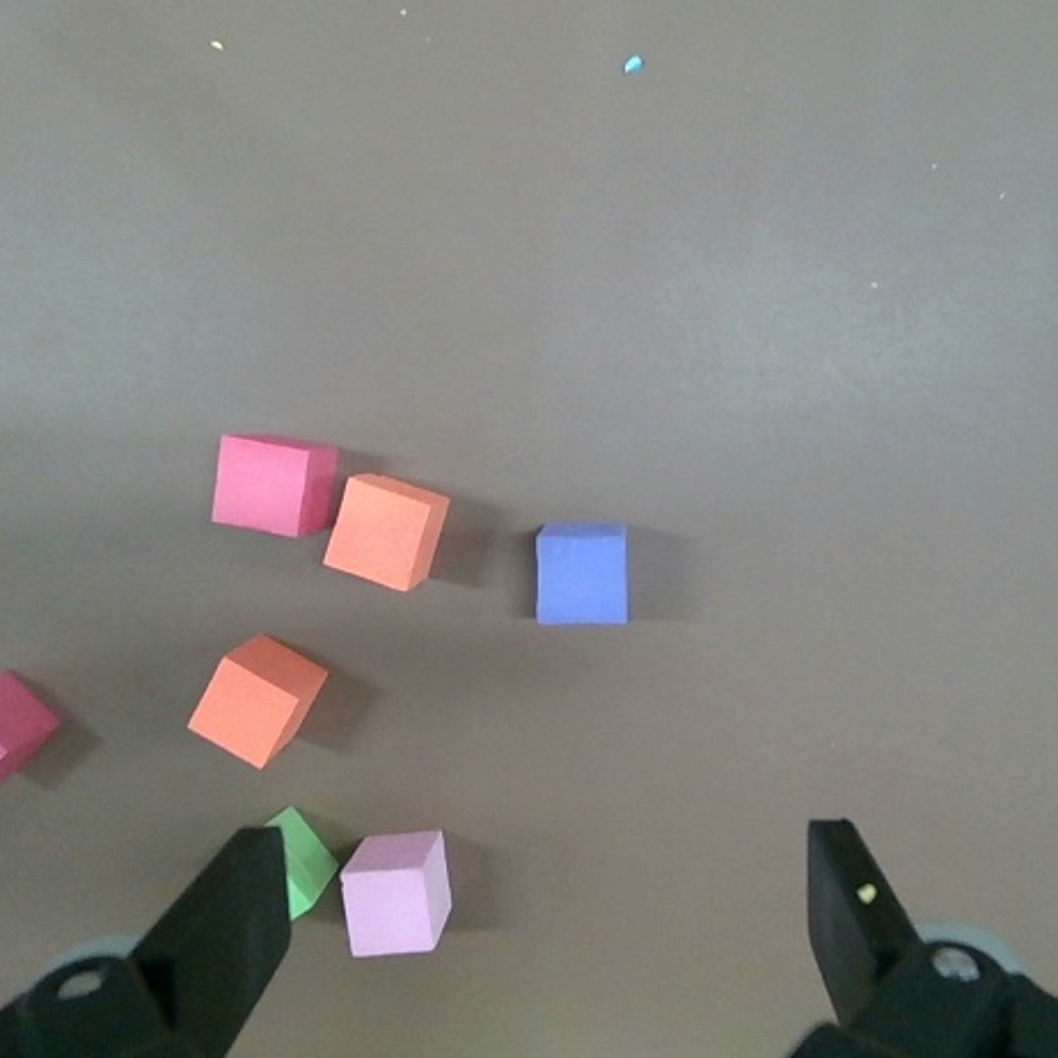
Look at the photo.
Not the length, the width: how wide is the purple foam cube at (397,875) in m? Leave out the unit.
Answer: 0.075
What's the depth to the orange block at (264,690) in m? Leave out the unit.
Answer: 0.595
